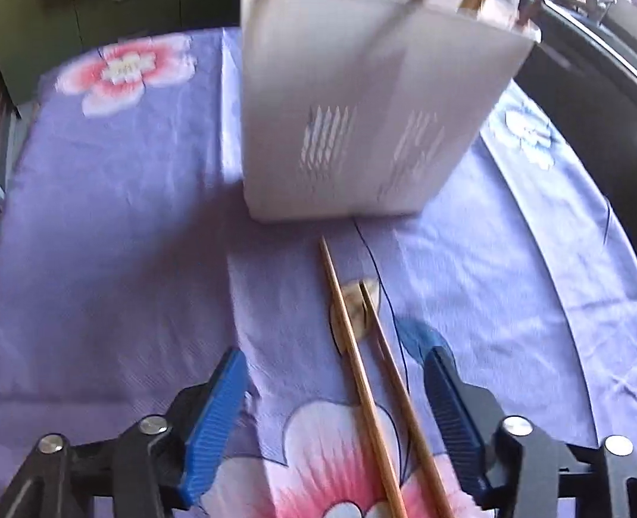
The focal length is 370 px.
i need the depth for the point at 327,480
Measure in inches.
6.6
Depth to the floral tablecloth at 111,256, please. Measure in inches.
8.4
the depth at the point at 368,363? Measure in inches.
8.0
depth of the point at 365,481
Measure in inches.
6.6
